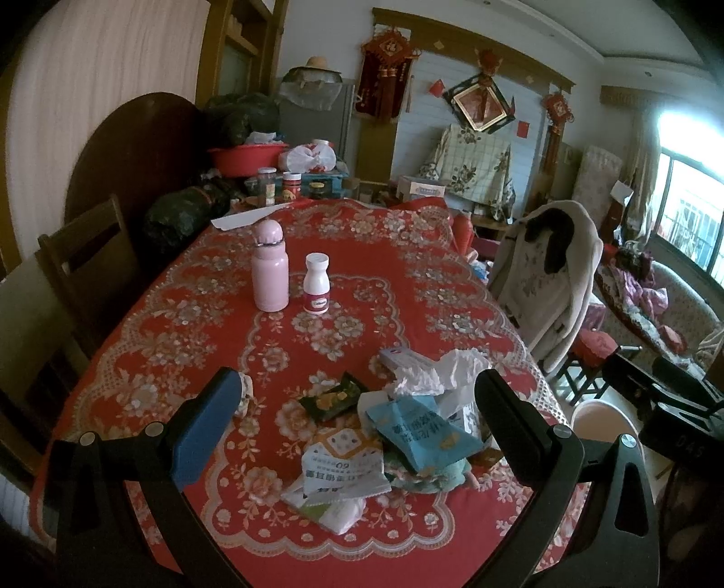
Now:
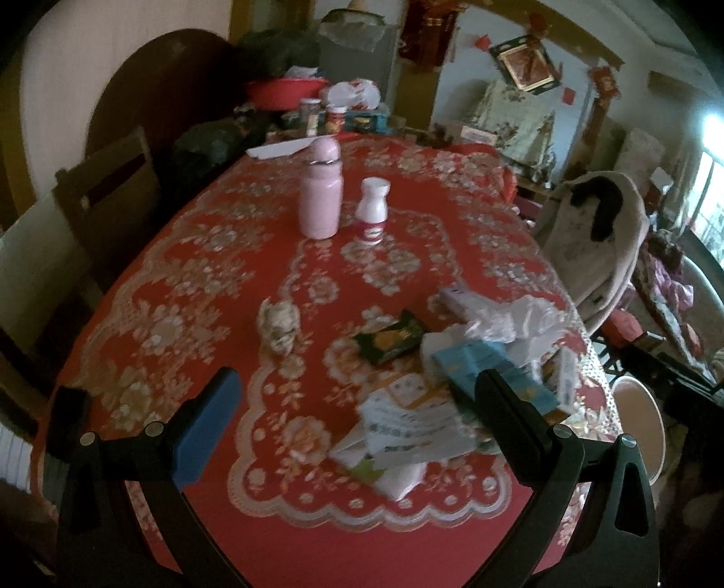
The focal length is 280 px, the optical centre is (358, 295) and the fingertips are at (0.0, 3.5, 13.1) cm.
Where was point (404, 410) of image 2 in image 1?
[339, 459]
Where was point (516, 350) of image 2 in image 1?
[446, 400]
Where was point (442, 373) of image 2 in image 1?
[373, 427]
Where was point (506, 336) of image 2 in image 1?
[434, 389]
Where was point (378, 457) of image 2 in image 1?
[312, 496]
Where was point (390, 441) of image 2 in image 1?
[323, 484]
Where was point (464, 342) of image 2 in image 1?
[394, 398]
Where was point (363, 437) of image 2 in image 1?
[303, 482]
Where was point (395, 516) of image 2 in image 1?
[342, 548]
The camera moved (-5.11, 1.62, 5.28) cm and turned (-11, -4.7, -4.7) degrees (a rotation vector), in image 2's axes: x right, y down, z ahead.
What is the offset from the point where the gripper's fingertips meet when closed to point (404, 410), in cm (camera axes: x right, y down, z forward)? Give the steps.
In image 1: (339, 459)
Lens distortion: too large to triangulate
Depth ≈ 23.2 cm
Right of the camera ≈ 4.1 cm
Down from the camera ≈ 10.2 cm
Offset = (right, down, depth) − fingertips = (4.1, 10.2, 23.2) − (0.0, 3.5, 13.1) = (4.1, 6.7, 10.1) cm
Between the fingers? no
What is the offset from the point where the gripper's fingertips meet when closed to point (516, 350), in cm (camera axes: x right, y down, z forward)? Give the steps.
In image 1: (446, 400)
Lens distortion: too large to triangulate
Depth ≈ 27.9 cm
Right of the camera ≈ 18.1 cm
Down from the camera ≈ 6.3 cm
Offset = (right, down, depth) − fingertips = (18.1, 6.3, 27.9) − (0.0, 3.5, 13.1) = (18.1, 2.8, 14.8) cm
Between the fingers? no
